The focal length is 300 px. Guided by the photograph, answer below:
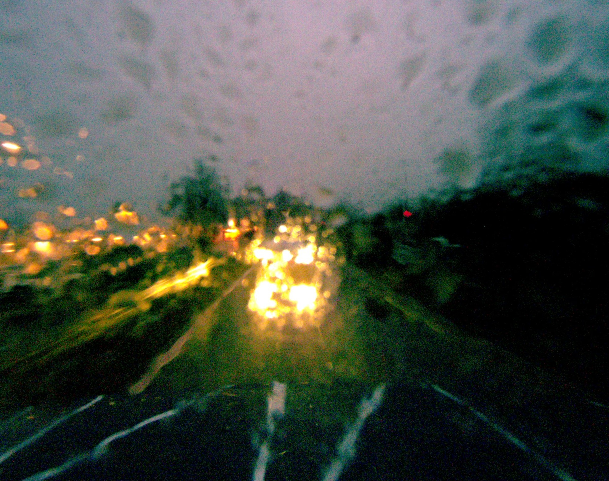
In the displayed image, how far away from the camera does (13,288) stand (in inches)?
651

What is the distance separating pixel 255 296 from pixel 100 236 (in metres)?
54.0

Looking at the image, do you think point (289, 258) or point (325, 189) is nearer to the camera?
point (289, 258)

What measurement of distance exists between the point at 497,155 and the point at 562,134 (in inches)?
28.9

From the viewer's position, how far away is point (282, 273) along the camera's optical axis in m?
12.0

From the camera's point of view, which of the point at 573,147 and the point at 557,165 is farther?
the point at 557,165

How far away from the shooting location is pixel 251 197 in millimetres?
30685

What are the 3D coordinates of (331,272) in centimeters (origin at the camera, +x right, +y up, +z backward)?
(97, -123, -1187)

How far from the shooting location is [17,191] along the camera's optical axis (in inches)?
554

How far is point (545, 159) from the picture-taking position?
3838mm

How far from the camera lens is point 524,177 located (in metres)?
3.53

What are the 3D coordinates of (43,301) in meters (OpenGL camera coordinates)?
(-14.06, -3.26, -15.20)

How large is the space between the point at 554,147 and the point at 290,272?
8.59m

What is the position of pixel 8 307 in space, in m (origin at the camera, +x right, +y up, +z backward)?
(-13.63, -3.07, -12.91)

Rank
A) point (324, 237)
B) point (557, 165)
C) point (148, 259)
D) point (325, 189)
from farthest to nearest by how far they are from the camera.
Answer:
point (325, 189) > point (324, 237) > point (148, 259) > point (557, 165)

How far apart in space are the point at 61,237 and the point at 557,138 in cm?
5478

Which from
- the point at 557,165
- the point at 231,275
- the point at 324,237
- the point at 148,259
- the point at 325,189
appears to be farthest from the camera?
the point at 325,189

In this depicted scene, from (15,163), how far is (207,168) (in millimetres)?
9718

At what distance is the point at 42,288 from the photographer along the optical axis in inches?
681

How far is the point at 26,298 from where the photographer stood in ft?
45.1

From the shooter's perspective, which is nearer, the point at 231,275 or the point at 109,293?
the point at 231,275

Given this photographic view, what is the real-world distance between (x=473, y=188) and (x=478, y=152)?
513mm

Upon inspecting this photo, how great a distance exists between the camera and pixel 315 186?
62262 millimetres
